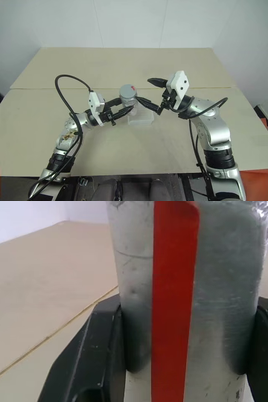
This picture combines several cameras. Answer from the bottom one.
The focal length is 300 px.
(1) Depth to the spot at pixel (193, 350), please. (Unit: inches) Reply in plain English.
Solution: The spot at pixel (193, 350) sits 3.0 inches from the camera.
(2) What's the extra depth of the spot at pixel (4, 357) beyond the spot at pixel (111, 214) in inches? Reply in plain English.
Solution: The spot at pixel (4, 357) sits deeper in the scene than the spot at pixel (111, 214), by 9.2 inches.
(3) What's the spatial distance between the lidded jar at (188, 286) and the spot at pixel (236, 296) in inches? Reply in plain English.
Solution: Going straight from the lidded jar at (188, 286) to the spot at pixel (236, 296) covers 0.5 inches.
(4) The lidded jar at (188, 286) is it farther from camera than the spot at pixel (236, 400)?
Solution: No
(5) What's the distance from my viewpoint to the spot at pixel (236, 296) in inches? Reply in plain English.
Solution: Relative to the camera, the spot at pixel (236, 296) sits at a depth of 2.7 inches.
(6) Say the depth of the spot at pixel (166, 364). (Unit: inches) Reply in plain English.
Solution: The depth at the spot at pixel (166, 364) is 3.1 inches.
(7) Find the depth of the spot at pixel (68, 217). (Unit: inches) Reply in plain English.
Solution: Relative to the camera, the spot at pixel (68, 217) sits at a depth of 34.5 inches.
